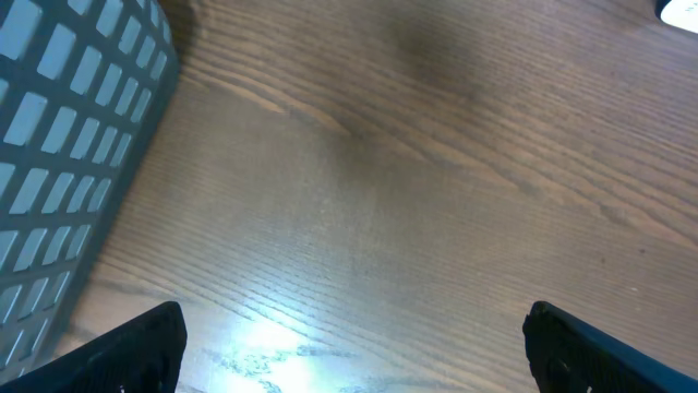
- Report the point-to-point distance between the spot at pixel x=454, y=219 and the spot at pixel x=505, y=144.
A) 3.7 cm
B) 8.6 cm
C) 5.6 cm
D) 2.4 cm
- B
- For my depth test, please say which of the spot at pixel x=314, y=285 and the spot at pixel x=97, y=156 is the farther object.
A) the spot at pixel x=97, y=156
B) the spot at pixel x=314, y=285
- B
- distance from camera to the spot at pixel x=454, y=219?
A) 64.5 cm
B) 262.2 cm
C) 130.1 cm
D) 32.0 cm
- D
- How much distance separates the camera from the spot at pixel x=190, y=98?
A) 19.5 cm
B) 32.1 cm
C) 11.9 cm
- B
